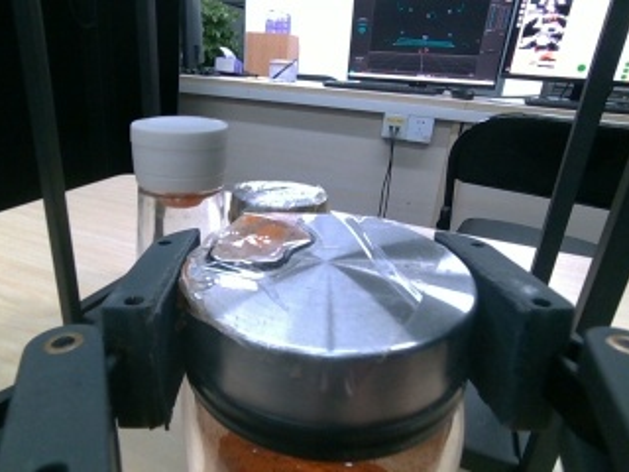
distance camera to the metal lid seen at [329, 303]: 0.07 m
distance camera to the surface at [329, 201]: 1.81 m
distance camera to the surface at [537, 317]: 0.07 m
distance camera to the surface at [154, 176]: 0.22 m
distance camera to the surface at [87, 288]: 0.36 m
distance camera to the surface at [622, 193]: 0.16 m
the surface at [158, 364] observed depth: 0.07 m
